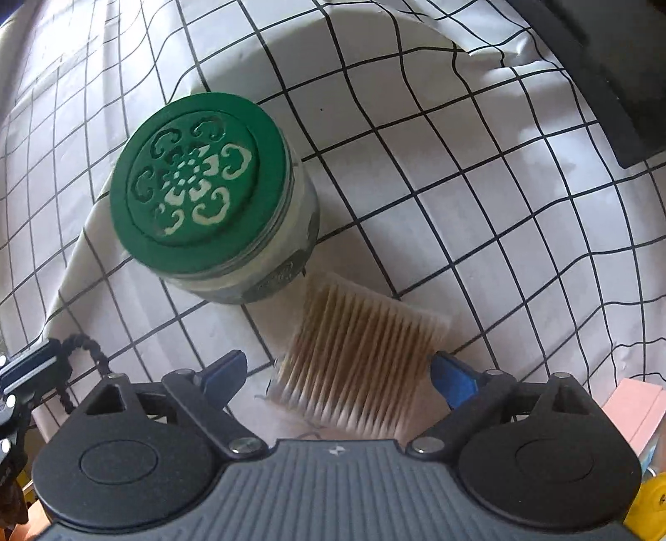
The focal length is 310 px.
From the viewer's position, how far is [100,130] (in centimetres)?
16.0

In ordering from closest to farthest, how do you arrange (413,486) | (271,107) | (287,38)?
(413,486) → (287,38) → (271,107)

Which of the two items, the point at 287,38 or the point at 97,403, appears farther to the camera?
the point at 287,38

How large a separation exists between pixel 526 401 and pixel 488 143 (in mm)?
169

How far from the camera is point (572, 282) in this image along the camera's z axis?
0.175 meters

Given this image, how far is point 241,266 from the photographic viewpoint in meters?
0.097

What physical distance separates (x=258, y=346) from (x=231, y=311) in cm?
2.4

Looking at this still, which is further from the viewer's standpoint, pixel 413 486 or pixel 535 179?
pixel 535 179

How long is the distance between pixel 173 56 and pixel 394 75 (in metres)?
0.143

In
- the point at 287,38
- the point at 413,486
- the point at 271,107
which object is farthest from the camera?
the point at 271,107

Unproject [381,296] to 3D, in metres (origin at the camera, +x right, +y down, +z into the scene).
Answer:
(0.021, 0.008, 0.152)

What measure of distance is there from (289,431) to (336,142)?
0.173 metres

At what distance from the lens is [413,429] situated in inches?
6.53

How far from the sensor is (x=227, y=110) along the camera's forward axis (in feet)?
0.288

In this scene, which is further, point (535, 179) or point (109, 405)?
point (535, 179)

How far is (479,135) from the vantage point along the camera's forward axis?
0.571 feet

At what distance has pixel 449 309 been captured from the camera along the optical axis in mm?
171

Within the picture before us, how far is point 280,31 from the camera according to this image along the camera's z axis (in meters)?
0.128

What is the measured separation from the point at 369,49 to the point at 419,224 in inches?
4.30

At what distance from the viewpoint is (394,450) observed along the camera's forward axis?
0.184ft

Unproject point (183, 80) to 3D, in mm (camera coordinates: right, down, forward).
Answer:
(-92, -116, 137)

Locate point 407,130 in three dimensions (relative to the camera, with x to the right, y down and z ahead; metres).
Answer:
(0.042, -0.092, 0.172)

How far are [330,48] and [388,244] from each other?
11.8 centimetres
